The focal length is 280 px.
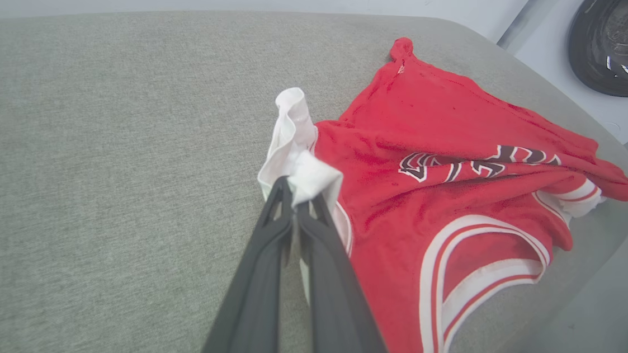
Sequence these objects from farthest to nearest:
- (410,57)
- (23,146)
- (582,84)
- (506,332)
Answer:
(582,84) → (410,57) → (506,332) → (23,146)

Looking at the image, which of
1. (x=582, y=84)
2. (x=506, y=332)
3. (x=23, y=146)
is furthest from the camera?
(x=582, y=84)

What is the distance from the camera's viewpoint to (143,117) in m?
0.222

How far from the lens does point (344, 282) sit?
6.5 centimetres

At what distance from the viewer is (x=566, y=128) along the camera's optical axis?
398mm

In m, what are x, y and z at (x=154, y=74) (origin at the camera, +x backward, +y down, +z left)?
(-0.258, -0.100, 0.157)

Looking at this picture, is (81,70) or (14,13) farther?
(14,13)

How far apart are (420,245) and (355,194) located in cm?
6.0

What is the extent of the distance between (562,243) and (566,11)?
3.366ft

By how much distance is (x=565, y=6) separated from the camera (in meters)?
0.835

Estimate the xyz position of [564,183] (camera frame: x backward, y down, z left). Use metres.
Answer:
(-0.254, 0.006, -0.234)

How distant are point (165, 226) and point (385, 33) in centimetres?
42.9

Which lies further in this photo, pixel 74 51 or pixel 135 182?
pixel 74 51

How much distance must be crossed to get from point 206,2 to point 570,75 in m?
1.243

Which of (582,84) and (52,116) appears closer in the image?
(52,116)

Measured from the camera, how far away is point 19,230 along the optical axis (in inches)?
5.99

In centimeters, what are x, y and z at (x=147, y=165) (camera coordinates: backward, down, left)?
(-19.8, -0.8, 12.3)

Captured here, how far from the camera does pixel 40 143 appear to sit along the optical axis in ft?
0.613

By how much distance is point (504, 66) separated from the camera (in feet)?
1.548

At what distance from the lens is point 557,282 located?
0.263 metres

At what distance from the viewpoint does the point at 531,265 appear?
0.809 feet

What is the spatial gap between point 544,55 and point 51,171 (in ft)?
4.393

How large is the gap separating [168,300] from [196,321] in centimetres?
2.0
